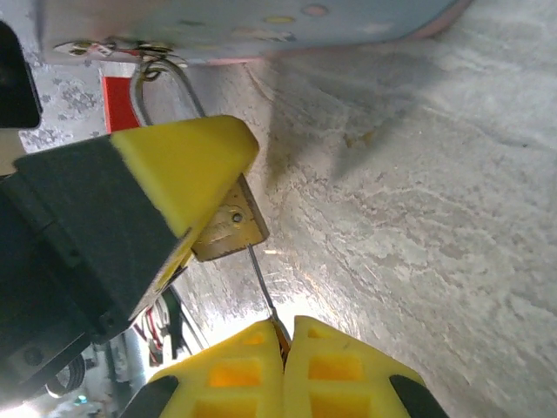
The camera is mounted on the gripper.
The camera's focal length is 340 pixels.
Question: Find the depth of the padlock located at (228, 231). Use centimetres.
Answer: 12 cm

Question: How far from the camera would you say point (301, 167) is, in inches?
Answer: 5 in

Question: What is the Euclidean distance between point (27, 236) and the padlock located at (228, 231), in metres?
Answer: 0.07 m

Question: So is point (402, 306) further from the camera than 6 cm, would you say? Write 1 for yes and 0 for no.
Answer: 1

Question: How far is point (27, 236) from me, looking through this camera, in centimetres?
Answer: 11 cm

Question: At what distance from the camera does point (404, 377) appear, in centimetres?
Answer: 6 cm

